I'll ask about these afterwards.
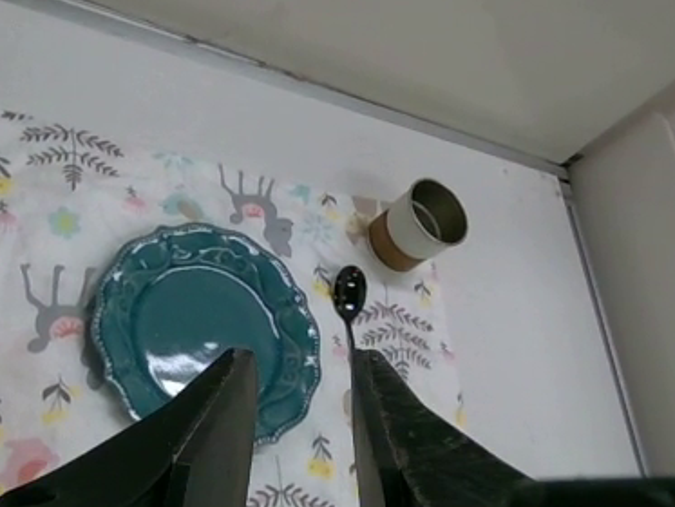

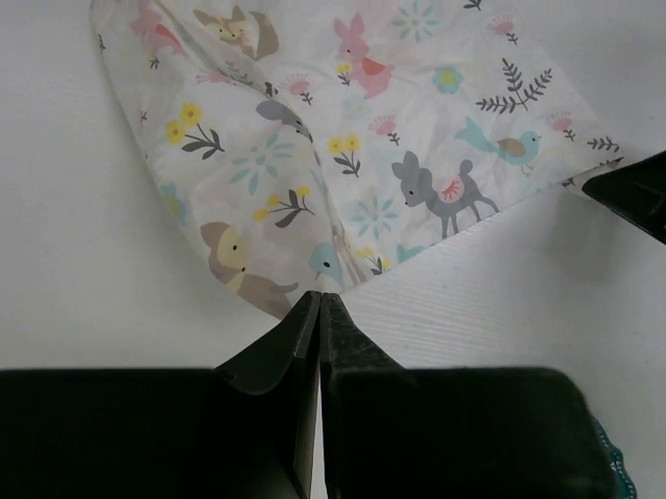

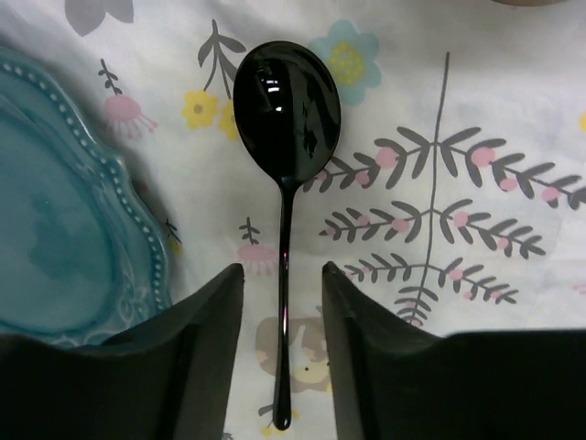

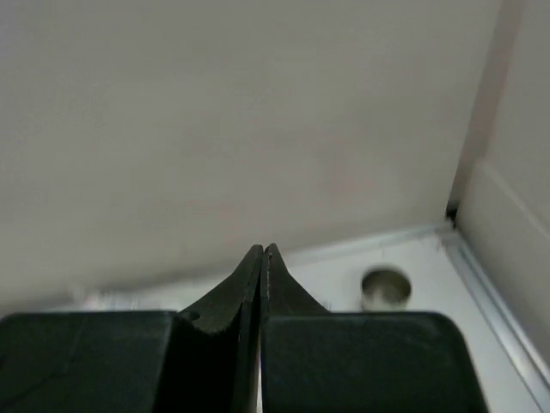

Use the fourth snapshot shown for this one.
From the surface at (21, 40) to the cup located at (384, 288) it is 55.8 cm.
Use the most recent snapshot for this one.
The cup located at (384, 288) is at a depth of 51.3 cm.
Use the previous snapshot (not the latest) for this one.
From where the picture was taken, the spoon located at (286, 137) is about 12.6 cm away.
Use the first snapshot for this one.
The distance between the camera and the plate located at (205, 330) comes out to 59.7 cm.
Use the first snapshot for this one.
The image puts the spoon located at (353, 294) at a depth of 70.3 cm.
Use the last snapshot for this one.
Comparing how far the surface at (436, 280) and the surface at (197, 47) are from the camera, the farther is the surface at (436, 280).
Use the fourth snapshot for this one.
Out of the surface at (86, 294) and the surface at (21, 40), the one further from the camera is the surface at (86, 294).
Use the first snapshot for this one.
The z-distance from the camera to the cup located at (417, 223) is 69.8 cm.
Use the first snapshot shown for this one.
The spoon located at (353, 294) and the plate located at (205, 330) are 16.8 cm apart.
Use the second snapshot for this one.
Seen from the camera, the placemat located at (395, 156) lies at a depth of 35.2 cm.
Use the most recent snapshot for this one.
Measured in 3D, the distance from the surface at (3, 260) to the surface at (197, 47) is 53.5 cm.
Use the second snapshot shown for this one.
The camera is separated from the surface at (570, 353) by 35.7 cm.
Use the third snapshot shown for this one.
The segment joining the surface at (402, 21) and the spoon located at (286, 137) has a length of 5.2 cm.
